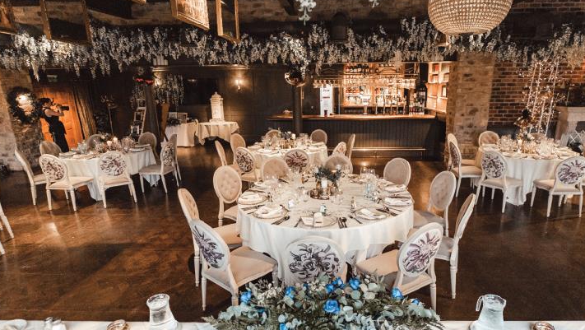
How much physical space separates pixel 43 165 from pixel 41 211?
0.80 meters

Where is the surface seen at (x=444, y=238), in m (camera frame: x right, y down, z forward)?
(1.55, 0.74, 3.45)

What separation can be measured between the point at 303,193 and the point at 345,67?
7.72 metres

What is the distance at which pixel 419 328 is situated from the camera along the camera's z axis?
5.16ft

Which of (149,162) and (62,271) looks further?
(149,162)

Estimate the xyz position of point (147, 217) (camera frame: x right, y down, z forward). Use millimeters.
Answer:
(-2331, 855, 5598)

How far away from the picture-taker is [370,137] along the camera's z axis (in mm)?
9747

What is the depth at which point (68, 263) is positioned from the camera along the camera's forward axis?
4.17 metres

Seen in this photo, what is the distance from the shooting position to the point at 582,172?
4.97m

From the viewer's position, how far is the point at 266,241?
3.14 metres

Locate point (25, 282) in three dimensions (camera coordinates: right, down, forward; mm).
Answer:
(-2889, 1281, 3772)

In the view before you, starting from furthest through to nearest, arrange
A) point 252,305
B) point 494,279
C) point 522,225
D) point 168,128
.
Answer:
1. point 168,128
2. point 522,225
3. point 494,279
4. point 252,305

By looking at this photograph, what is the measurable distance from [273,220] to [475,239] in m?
2.95

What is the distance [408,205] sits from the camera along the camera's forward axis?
3.42m

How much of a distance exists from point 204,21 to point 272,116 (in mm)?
7902

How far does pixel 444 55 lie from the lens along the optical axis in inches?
313

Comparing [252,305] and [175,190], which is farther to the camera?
[175,190]

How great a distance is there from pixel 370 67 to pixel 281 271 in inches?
334

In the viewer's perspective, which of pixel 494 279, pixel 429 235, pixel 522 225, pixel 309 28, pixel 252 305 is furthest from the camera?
pixel 309 28

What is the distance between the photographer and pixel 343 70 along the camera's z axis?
35.0 feet

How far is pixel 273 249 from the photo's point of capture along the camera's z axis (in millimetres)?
3114

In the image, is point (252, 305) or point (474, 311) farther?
point (474, 311)

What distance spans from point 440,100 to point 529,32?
128 inches
